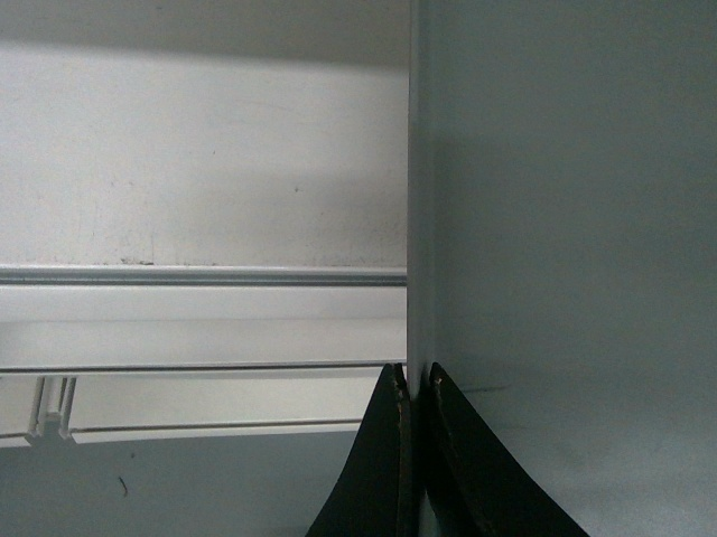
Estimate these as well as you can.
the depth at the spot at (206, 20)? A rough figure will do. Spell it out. Twenty-six centimetres.
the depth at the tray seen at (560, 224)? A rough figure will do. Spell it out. Twelve centimetres.
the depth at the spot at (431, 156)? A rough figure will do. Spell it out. Thirteen centimetres.
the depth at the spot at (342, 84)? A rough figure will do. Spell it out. Twenty-six centimetres.
